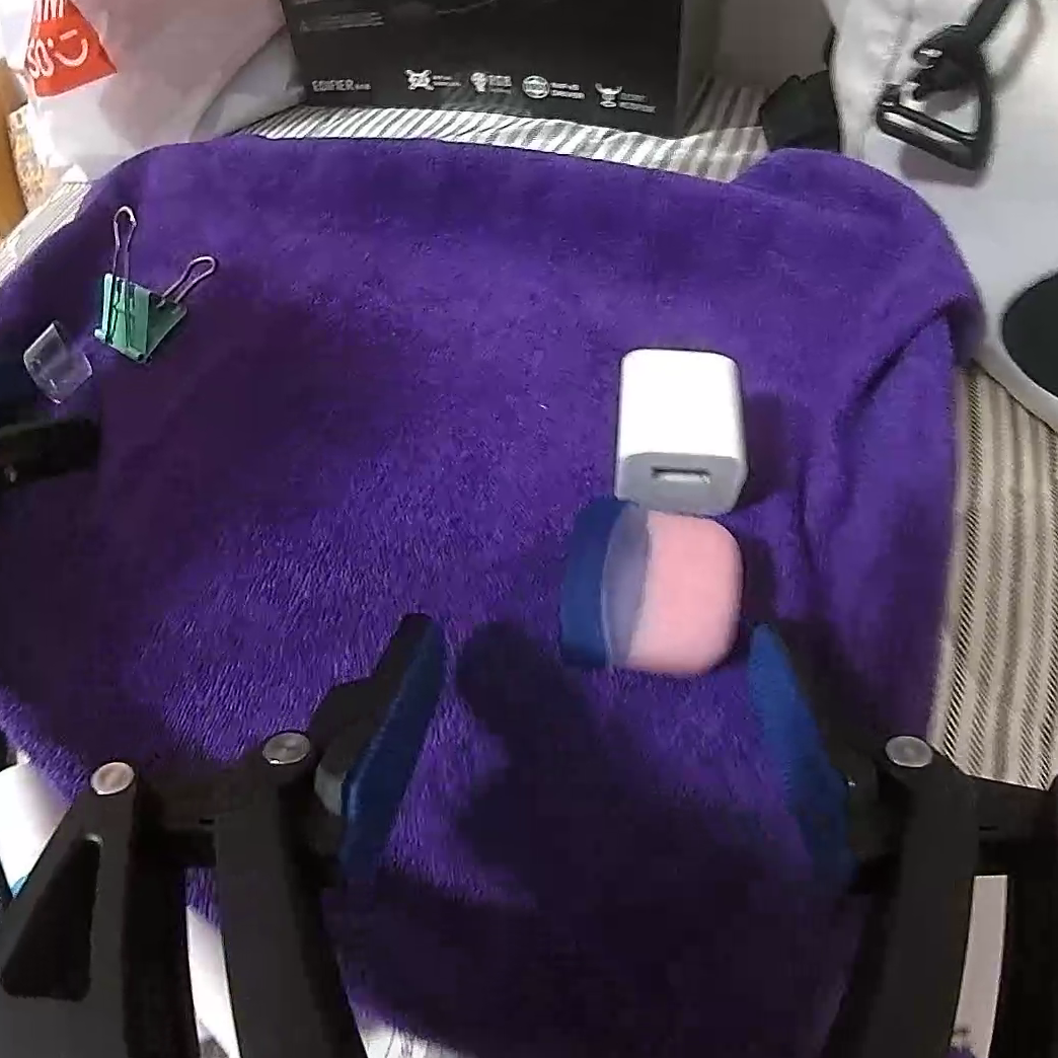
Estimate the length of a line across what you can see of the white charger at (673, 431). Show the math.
True size ≈ 2.7 cm
Opposite edges: (618, 429), (743, 435)
Size in the image = sqrt((743 - 618)^2 + (435 - 429)^2) = 125 px
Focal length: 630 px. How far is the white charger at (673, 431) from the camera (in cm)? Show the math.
Depth = focal length * true size / size in the image = 630 * 2.7 / 125 = 13.6 cm
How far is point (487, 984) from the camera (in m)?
0.09
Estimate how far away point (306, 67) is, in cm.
26.0
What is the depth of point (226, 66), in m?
0.24
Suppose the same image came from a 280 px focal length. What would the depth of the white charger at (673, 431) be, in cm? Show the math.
Depth = focal length * true size / size in the image = 280 * 2.7 / 125 = 6.0 cm
